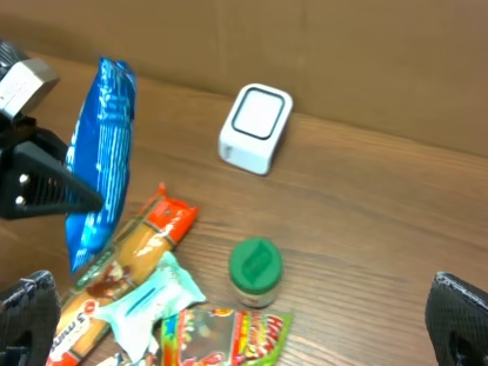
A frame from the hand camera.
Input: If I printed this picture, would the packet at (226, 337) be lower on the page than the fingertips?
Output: yes
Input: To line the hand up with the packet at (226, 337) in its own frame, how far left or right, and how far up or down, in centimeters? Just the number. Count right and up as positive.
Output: (-1.8, -31.0)
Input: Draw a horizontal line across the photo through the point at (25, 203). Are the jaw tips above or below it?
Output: below
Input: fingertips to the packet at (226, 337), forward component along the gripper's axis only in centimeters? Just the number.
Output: 24.3
